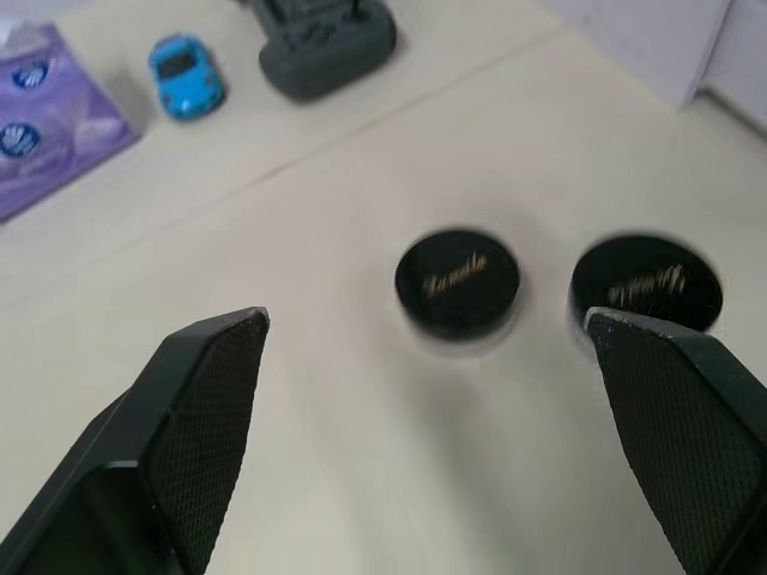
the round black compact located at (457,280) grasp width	5 centimeters.
